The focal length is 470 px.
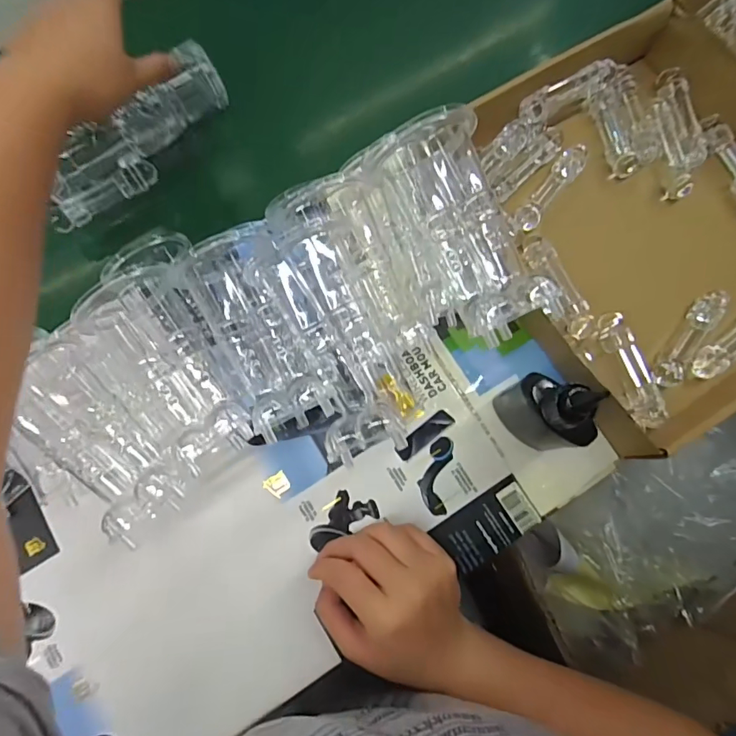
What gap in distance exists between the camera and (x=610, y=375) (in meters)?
0.388

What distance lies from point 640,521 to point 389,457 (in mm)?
415

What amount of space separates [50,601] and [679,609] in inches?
26.24

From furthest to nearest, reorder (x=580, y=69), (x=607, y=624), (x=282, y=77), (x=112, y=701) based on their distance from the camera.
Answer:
(x=282, y=77)
(x=607, y=624)
(x=580, y=69)
(x=112, y=701)

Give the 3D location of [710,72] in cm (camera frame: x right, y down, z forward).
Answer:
(31.0, -26.8, 42.7)

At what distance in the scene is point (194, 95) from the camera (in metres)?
0.422

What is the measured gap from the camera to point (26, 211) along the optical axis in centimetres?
24.8

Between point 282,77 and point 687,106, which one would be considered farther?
point 282,77

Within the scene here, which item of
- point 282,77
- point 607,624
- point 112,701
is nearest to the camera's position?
point 112,701

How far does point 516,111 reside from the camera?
41.2 cm

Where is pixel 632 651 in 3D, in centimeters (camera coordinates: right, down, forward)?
(30.6, 32.9, 54.7)

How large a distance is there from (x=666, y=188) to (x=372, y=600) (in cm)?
42.6

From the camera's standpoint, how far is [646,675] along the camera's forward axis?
54.1 cm

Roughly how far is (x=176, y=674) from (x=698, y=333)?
19.11 inches

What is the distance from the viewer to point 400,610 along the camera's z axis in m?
0.294

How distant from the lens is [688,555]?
0.604 meters

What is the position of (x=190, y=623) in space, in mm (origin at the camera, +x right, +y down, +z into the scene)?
(-134, 192, 356)

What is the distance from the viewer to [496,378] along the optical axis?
386mm

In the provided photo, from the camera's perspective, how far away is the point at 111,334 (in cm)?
33.3

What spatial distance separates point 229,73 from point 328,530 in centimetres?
57.8

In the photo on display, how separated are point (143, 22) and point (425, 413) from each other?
505 millimetres

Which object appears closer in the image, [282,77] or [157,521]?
[157,521]

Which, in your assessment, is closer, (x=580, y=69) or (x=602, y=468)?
(x=602, y=468)
